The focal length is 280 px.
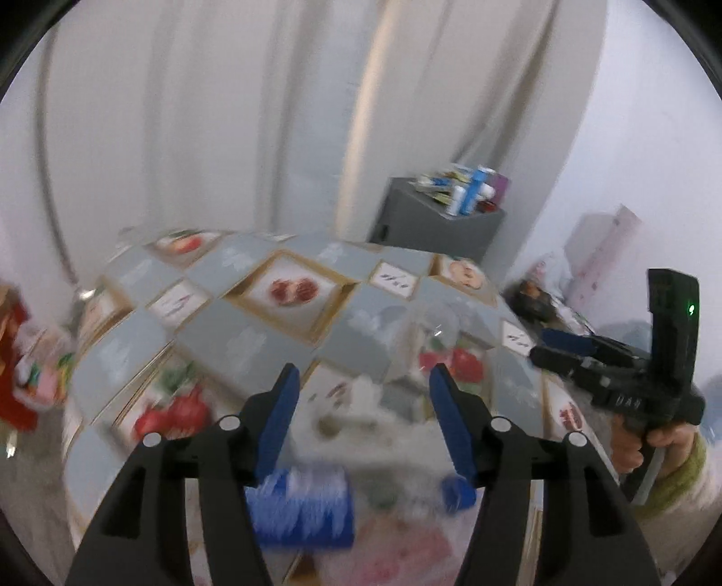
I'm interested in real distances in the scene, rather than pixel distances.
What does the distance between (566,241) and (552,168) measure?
0.576 meters

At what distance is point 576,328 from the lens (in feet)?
3.591

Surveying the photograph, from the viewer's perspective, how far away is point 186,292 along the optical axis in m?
0.295

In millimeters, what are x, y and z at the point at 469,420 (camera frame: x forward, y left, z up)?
(82, -37, -39)

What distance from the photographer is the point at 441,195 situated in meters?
0.935

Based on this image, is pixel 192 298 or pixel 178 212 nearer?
pixel 192 298

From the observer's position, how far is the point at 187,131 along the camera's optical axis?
623mm

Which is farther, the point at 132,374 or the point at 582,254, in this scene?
the point at 582,254

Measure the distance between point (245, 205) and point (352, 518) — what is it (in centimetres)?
100.2

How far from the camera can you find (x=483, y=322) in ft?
1.242

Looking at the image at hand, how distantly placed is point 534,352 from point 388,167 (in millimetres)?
916

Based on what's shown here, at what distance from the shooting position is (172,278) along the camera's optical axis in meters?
0.304

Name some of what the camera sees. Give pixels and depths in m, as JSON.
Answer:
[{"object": "blurred tissue", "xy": [361, 419], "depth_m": 0.239}]

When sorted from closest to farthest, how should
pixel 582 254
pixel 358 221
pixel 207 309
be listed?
pixel 207 309 → pixel 358 221 → pixel 582 254

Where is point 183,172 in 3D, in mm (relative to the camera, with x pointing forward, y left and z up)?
(711, 594, 441)

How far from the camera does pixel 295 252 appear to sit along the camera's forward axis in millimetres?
398

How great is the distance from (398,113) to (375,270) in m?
0.704

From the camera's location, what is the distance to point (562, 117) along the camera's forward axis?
0.792 metres
